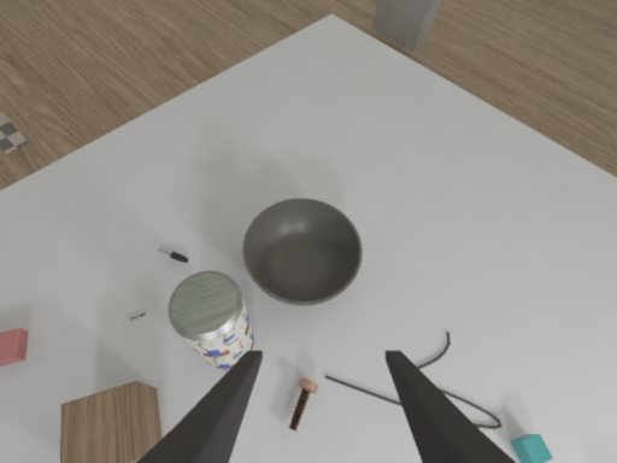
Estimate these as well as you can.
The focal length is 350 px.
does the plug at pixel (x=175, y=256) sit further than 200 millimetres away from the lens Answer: yes
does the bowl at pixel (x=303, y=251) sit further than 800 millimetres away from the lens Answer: no
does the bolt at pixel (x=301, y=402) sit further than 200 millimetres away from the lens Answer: yes
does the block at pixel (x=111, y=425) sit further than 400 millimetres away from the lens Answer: no
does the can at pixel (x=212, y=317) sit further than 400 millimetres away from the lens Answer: no
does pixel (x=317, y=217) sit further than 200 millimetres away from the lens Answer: yes
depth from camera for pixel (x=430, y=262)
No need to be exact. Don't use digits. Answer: four hundred thirty-two millimetres
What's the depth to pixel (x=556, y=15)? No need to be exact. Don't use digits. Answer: two thousand seventy-one millimetres
